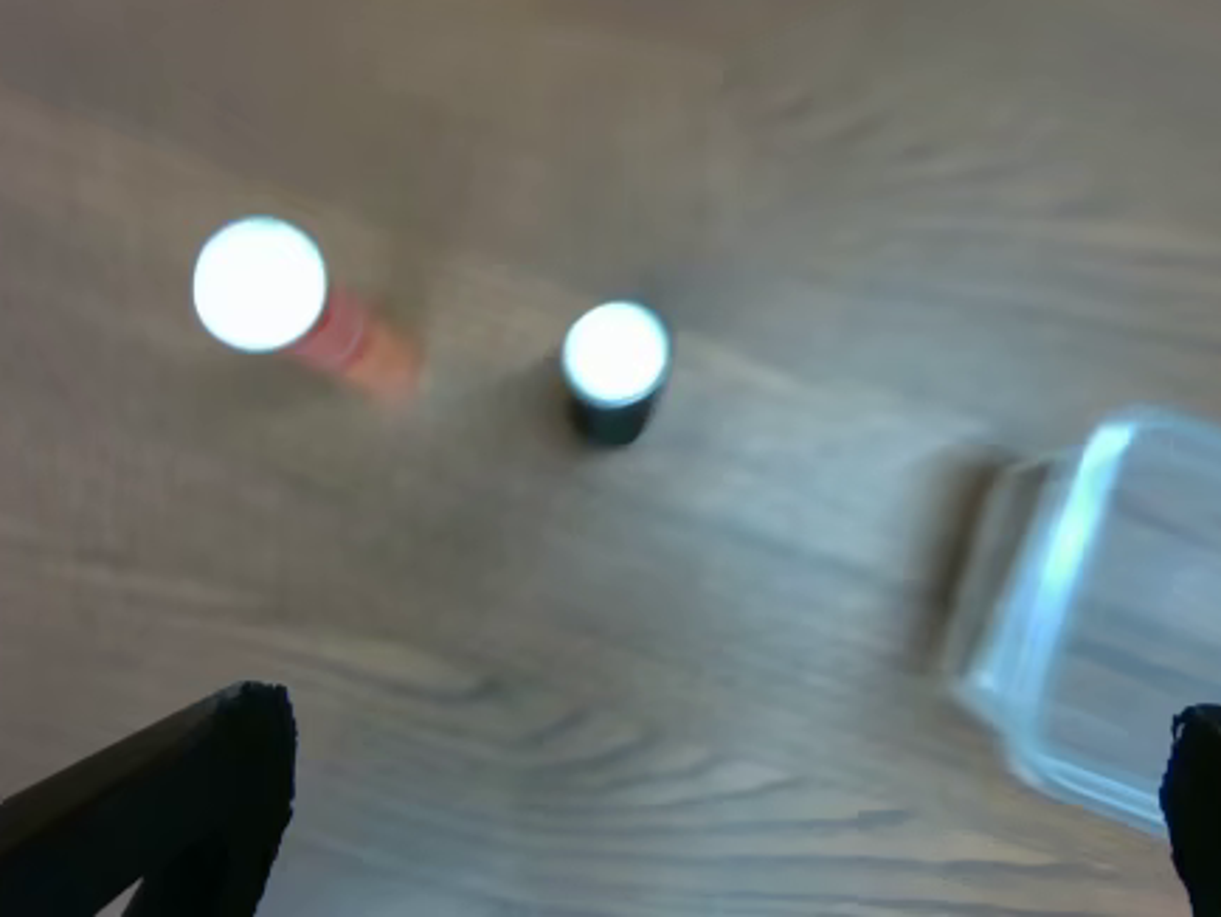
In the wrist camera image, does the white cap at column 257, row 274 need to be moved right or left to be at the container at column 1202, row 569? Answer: right
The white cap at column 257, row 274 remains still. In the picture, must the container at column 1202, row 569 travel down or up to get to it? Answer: up
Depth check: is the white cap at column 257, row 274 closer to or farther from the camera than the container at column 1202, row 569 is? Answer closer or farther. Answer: closer
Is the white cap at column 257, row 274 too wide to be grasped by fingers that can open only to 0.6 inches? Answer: yes
